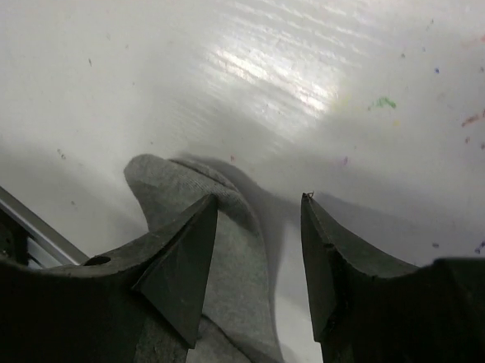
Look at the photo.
finger-to-grey sock at (166, 186) gap = 64 mm
